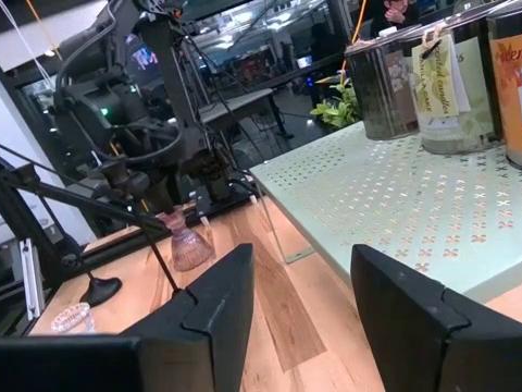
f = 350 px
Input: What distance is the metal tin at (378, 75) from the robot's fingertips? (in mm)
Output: 265
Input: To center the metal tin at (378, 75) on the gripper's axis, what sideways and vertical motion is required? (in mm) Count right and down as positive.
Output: (83, -48)
